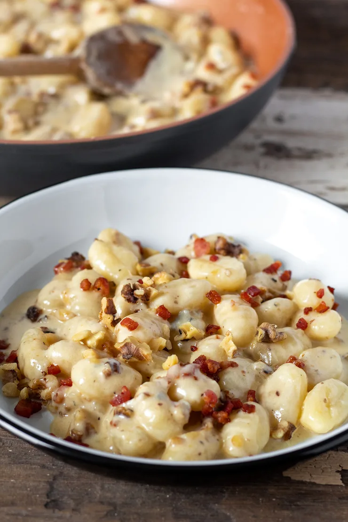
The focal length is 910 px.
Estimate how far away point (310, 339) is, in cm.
45.2
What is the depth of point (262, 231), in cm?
52.4
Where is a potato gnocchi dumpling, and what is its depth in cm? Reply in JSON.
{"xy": [284, 394], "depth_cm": 40.8}
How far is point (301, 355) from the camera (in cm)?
43.0
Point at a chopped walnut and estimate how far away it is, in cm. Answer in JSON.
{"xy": [134, 350], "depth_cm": 41.1}
